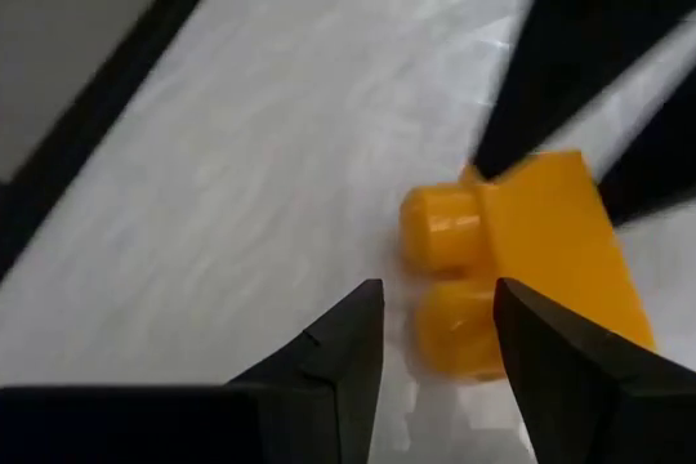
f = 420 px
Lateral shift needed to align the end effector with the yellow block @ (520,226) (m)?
Right by 0.022 meters
